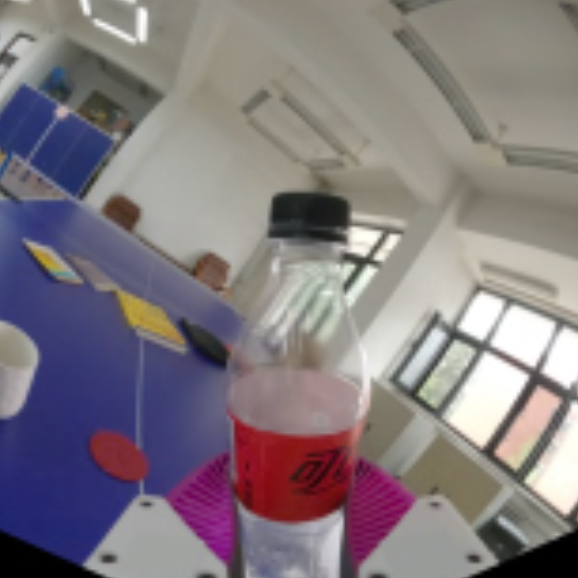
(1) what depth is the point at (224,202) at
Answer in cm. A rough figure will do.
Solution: 659 centimeters, roughly.
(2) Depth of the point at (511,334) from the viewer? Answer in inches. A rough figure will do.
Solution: That's 144 inches.
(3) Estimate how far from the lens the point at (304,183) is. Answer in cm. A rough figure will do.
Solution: Looks like 718 centimeters.
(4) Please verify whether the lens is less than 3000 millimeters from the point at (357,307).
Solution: no
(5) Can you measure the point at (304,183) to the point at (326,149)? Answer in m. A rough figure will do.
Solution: Best guess: 1.54 meters.
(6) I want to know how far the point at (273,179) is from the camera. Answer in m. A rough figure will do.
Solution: Approximately 6.88 meters.
